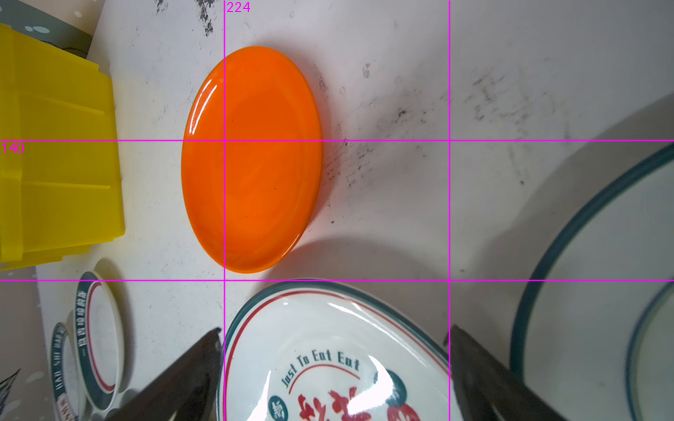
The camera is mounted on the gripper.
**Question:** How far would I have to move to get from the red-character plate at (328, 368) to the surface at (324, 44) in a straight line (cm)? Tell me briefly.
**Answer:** I get 19.5 centimetres.

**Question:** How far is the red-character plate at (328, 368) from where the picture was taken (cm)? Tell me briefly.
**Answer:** Depth: 15.0 centimetres.

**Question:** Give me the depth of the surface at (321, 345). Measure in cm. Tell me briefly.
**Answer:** 15.0 centimetres or so.

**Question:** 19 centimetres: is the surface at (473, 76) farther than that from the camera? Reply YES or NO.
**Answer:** NO.

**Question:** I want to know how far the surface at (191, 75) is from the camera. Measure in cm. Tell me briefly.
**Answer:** I'd say 23.4 centimetres.

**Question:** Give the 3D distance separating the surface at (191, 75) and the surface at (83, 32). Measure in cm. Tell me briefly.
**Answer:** Best guess: 32.4 centimetres.

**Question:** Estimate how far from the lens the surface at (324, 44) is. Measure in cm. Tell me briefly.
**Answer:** 15.4 centimetres from the camera.

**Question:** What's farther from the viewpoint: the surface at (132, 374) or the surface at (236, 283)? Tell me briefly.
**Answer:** the surface at (132, 374)

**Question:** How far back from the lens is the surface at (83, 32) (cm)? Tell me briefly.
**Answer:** The surface at (83, 32) sits about 37.5 centimetres away.

